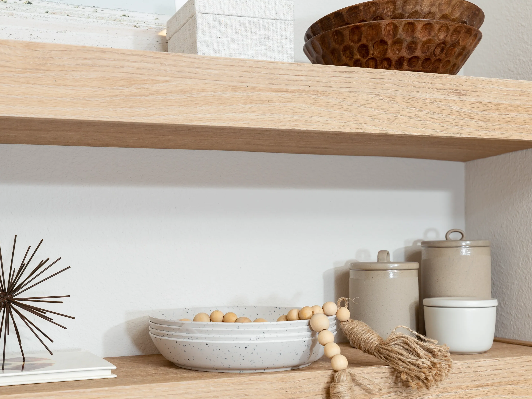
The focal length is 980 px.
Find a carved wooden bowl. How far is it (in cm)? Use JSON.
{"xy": [397, 45], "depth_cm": 122.5}
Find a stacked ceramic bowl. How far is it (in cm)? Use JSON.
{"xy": [236, 339], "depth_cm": 115.8}
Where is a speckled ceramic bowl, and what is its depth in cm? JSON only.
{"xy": [241, 311], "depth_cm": 136.0}
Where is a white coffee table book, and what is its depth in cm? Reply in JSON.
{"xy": [19, 370], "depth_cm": 113.9}
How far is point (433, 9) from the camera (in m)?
1.223
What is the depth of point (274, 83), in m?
1.129
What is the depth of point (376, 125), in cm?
116.9
